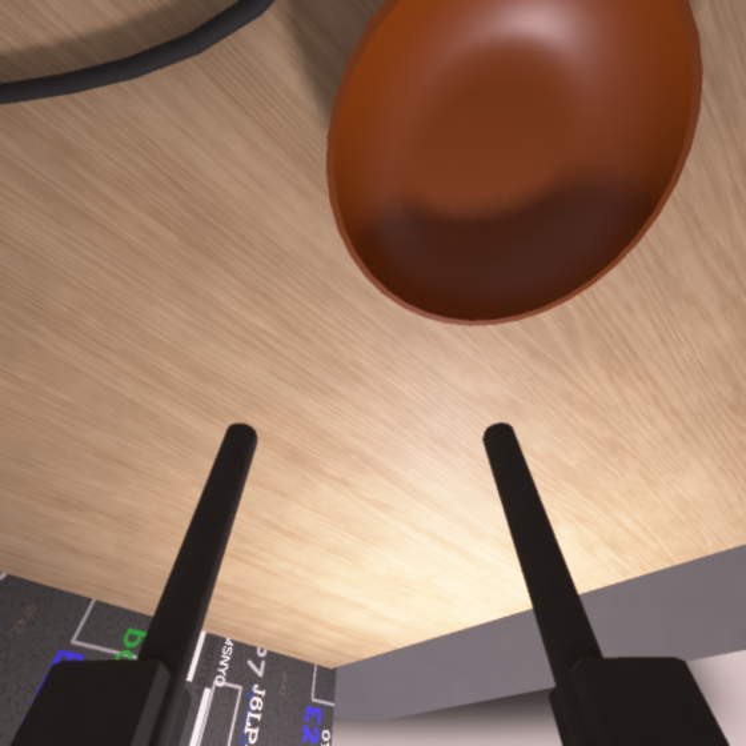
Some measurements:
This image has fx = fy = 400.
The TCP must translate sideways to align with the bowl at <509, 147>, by six centimetres right.
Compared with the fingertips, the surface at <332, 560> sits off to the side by four centimetres left.
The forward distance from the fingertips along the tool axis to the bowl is ten centimetres.
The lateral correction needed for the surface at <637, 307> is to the right.
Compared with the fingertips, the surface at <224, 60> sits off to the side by six centimetres left.
